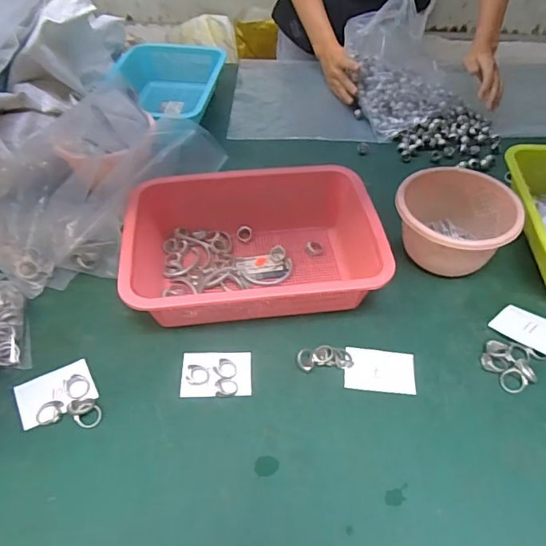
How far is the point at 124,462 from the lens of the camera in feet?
1.556

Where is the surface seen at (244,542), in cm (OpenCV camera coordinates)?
(-2.5, 23.3, 42.1)

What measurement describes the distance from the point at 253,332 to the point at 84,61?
0.566 m

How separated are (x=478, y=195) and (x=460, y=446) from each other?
13.01 inches

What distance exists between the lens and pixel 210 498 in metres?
0.449

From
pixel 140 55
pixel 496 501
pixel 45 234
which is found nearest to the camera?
pixel 496 501

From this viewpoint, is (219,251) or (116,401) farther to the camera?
(219,251)

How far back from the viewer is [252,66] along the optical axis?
1049 mm

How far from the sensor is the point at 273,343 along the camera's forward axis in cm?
56.3

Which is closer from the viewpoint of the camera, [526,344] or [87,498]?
[87,498]

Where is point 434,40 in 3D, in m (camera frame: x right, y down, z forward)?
(0.658, -0.947, 1.978)

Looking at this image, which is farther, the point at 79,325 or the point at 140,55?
the point at 140,55

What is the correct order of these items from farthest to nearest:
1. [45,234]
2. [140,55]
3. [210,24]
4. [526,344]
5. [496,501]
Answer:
1. [210,24]
2. [140,55]
3. [45,234]
4. [526,344]
5. [496,501]

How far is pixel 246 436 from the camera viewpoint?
0.488m

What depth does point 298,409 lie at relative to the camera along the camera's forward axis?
503 mm

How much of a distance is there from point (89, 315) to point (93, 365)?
0.073 meters

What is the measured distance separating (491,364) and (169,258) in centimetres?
40.4

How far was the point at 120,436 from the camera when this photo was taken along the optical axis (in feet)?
1.608

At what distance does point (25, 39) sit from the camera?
70.5cm

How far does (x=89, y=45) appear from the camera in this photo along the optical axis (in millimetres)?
813

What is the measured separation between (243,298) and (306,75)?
2.055 ft

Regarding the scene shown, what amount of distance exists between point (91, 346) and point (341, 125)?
0.582 meters

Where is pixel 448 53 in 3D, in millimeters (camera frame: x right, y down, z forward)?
(715, -897, 1982)
